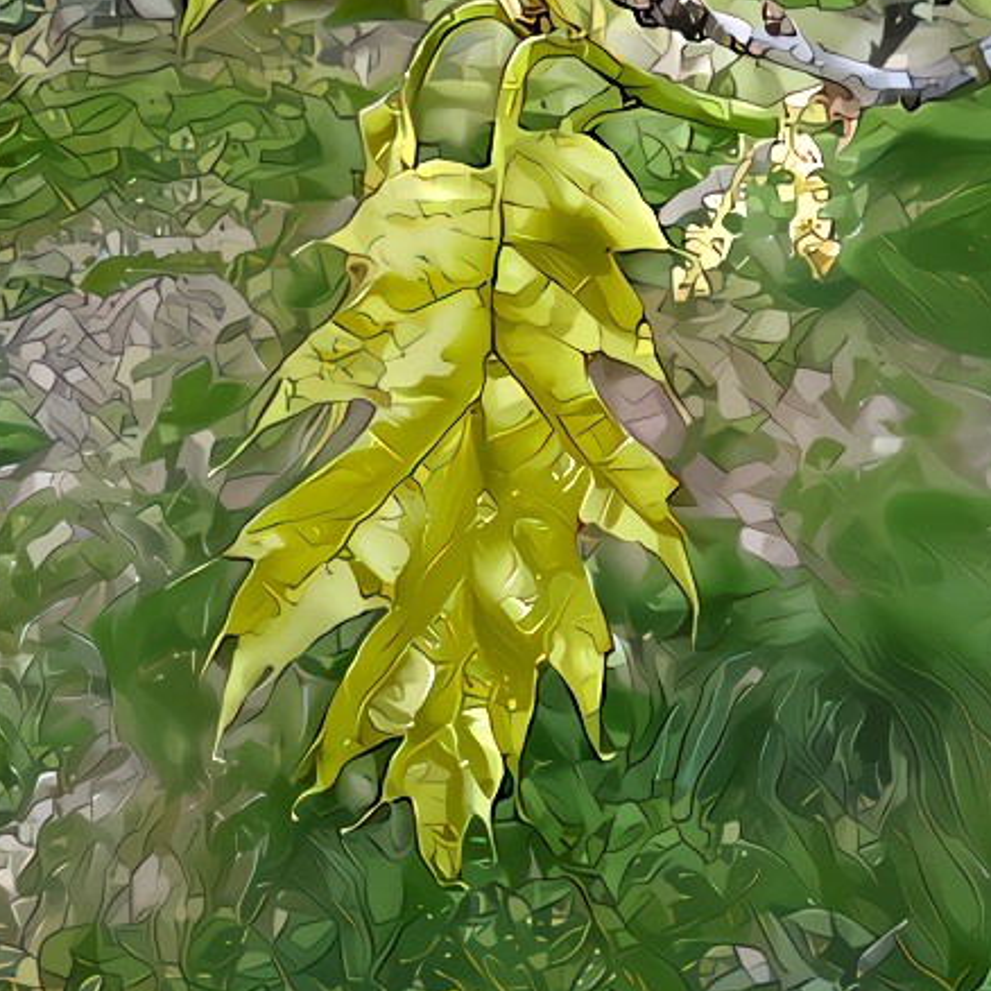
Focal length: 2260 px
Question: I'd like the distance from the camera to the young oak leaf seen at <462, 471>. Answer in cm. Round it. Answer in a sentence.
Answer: The distance from the camera to the young oak leaf seen at <462, 471> is 37 cm.

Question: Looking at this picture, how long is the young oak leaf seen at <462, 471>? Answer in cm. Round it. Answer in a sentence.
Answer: The overall length of the young oak leaf seen at <462, 471> works out to 12 cm.

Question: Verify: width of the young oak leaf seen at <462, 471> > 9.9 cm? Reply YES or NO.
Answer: NO

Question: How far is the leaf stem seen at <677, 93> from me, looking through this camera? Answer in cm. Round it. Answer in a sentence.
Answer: The z-distance from the camera to the leaf stem seen at <677, 93> is 38 cm.

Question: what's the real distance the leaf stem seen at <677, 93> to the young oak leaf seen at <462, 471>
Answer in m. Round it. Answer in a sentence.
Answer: The estimated distance from the young oak leaf seen at <462, 471> to the leaf stem seen at <677, 93> is 0.07 m.

